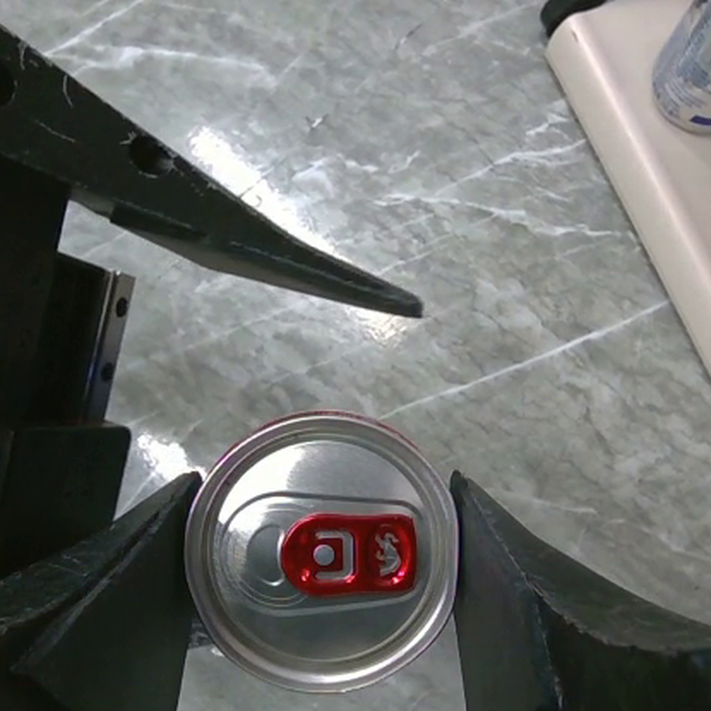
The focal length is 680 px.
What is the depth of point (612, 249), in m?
0.35
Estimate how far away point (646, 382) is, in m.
0.35
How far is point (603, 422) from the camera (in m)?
0.35
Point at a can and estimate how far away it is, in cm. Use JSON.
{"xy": [322, 540], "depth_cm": 12.4}
